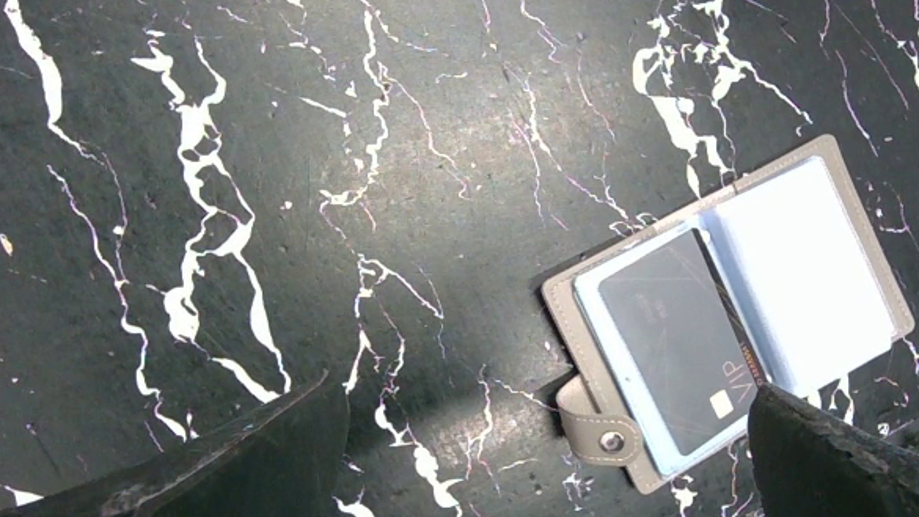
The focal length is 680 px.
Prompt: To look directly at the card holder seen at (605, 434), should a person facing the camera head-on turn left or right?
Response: left

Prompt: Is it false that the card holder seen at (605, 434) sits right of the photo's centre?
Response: no

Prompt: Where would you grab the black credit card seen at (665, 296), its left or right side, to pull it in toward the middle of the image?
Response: left

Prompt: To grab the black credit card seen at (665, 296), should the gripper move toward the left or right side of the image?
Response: right

